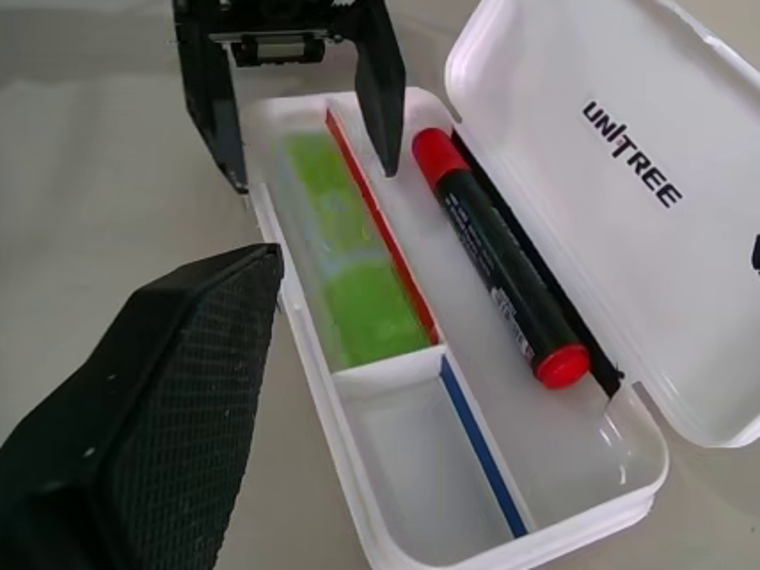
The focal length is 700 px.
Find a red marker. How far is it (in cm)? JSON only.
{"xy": [556, 354], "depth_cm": 21.9}
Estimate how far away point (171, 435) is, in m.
0.065
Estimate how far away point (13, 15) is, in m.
0.351
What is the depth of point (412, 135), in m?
0.315
